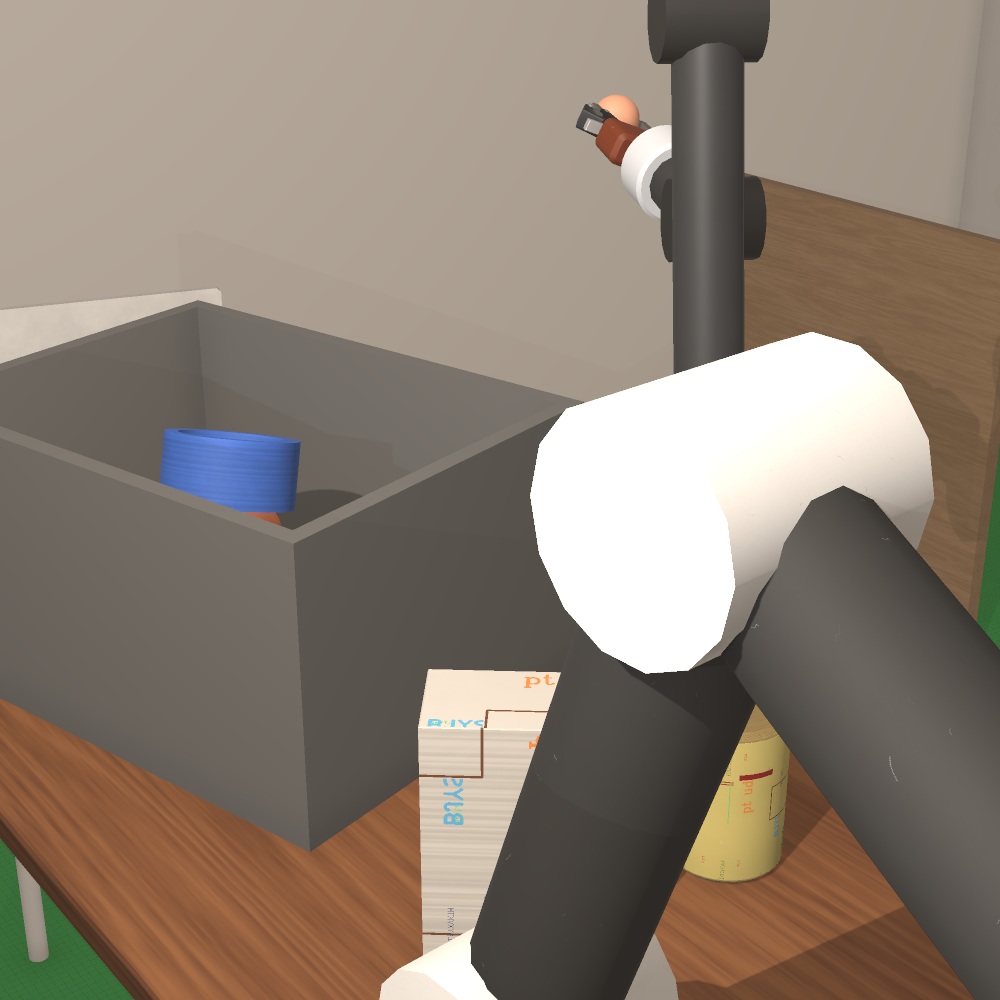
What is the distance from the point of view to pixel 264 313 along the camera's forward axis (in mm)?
3929

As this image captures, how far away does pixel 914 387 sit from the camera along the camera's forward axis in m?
3.136

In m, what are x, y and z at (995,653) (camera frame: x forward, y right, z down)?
(0.525, 0.153, 0.047)

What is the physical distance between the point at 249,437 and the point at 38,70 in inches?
102.27

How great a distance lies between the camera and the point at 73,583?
1164 mm

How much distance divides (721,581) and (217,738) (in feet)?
2.161

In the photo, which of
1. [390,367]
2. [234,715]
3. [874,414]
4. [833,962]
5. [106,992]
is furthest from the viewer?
[106,992]

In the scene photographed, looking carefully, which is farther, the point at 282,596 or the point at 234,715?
the point at 234,715

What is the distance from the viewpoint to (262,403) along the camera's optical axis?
141.9 cm

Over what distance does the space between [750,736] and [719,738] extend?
0.416 m

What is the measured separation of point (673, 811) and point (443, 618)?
0.528m

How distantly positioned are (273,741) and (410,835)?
0.369 ft

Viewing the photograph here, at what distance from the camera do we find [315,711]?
41.92 inches

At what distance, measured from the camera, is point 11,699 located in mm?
1264

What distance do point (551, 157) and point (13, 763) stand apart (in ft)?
9.973

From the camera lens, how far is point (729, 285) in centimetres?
109.9

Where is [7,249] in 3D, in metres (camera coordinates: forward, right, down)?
(3.672, -1.062, -0.540)

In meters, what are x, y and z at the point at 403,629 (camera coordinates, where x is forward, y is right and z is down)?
(1.118, -0.063, 0.085)

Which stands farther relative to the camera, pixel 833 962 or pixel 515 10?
pixel 515 10

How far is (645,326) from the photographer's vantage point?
4.291 meters

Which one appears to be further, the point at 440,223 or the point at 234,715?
the point at 440,223

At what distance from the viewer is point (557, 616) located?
1.270 metres

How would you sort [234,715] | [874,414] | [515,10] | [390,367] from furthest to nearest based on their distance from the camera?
1. [515,10]
2. [390,367]
3. [234,715]
4. [874,414]
